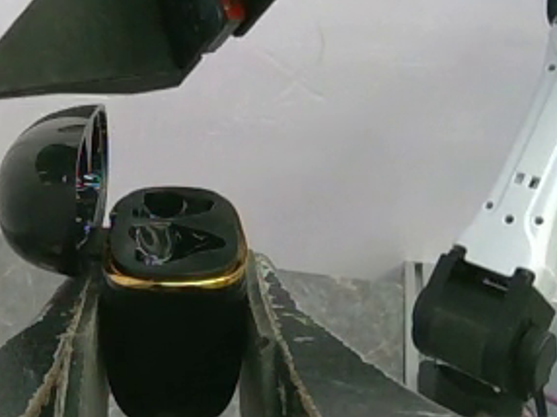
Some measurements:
Operator: How far off is the surface at (x=495, y=306) from the surface at (x=326, y=265)?
Options: 388 millimetres | 644 millimetres | 1780 millimetres | 1071 millimetres
Robot: 388 millimetres
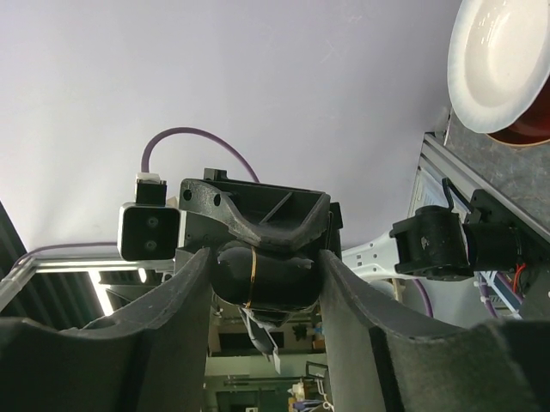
Operator: How far off is the surface at (x=123, y=196) from the surface at (x=423, y=184)?
Options: 377 millimetres | 642 millimetres | 1094 millimetres
Robot: 642 millimetres
